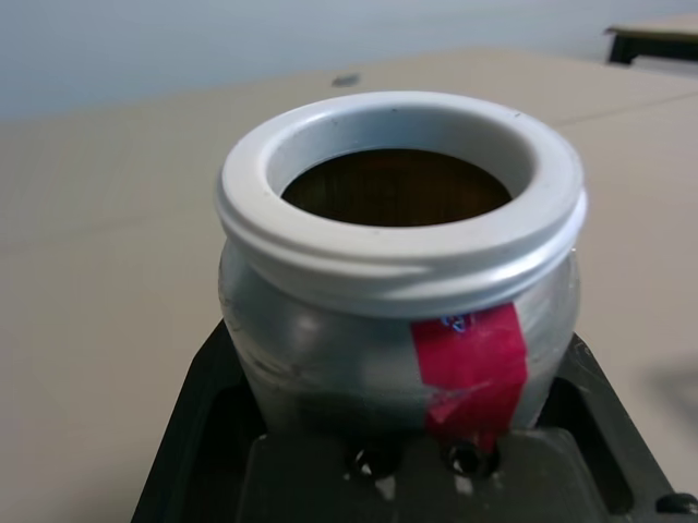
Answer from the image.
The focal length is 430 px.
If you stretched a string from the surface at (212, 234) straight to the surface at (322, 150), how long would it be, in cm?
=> 29
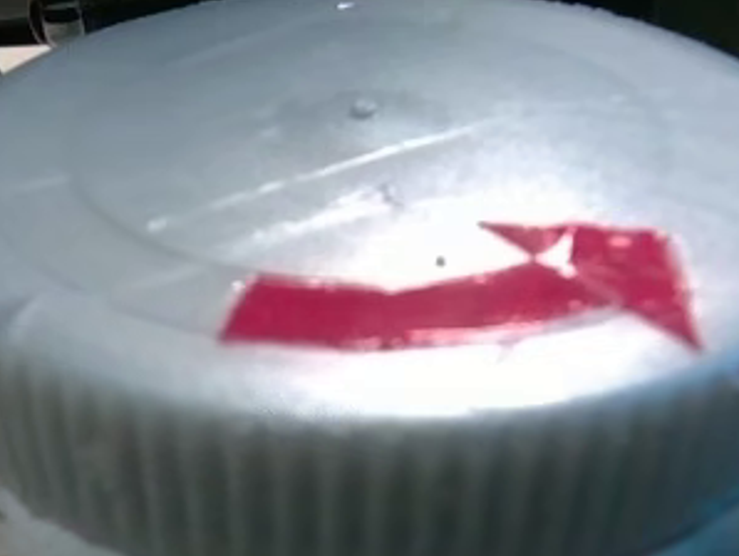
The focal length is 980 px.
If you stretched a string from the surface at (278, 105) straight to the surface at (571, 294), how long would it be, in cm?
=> 3
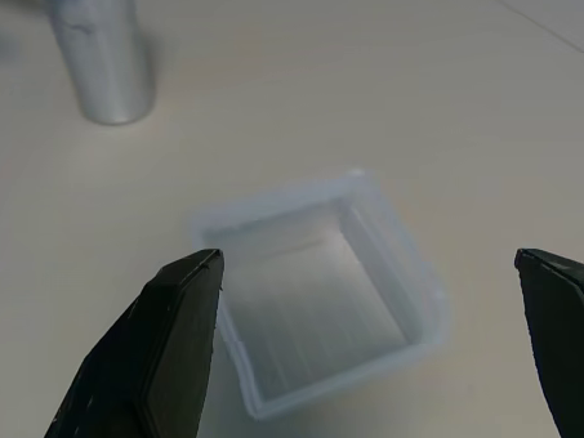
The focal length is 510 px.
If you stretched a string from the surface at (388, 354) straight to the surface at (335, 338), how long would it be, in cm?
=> 3
